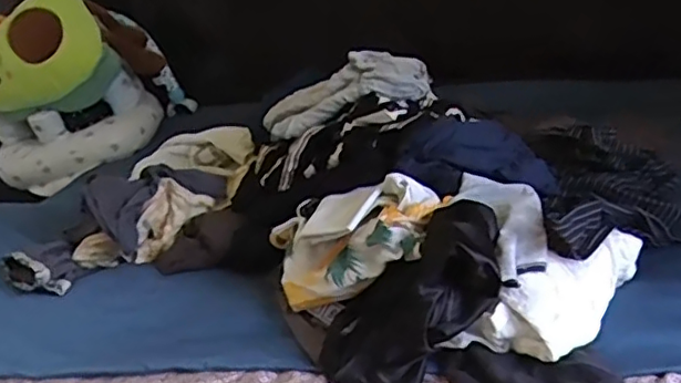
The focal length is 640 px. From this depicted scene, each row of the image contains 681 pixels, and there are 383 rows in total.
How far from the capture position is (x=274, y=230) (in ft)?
3.338

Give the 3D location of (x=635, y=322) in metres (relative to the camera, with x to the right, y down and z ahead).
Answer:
(0.373, 0.166, 0.788)

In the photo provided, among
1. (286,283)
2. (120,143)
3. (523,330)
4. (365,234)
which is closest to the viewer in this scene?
(523,330)

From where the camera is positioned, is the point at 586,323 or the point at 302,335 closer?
the point at 586,323

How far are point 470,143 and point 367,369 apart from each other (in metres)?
0.356

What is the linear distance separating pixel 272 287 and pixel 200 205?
27.4 cm

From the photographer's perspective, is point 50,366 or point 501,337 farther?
point 50,366

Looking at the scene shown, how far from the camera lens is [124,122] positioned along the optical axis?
1730mm

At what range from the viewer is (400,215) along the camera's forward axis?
33.22 inches

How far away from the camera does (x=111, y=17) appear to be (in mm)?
1732

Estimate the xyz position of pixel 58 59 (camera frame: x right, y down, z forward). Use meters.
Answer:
(-0.694, -0.327, 1.608)

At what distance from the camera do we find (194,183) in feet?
3.851

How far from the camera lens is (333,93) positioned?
1.069 m

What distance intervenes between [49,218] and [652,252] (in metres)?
1.093

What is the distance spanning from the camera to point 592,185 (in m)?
0.925

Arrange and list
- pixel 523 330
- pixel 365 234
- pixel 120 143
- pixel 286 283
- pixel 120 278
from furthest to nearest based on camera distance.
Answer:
pixel 120 143, pixel 120 278, pixel 286 283, pixel 365 234, pixel 523 330

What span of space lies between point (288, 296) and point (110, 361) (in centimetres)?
26.0

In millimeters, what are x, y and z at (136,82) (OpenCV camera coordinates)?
(-576, -310, 1838)

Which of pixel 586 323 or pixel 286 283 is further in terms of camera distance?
pixel 286 283

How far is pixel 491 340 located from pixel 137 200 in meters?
0.641

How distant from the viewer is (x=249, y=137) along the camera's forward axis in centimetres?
142.4

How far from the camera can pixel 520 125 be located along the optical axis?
1.377 metres

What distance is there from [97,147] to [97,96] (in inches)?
5.73
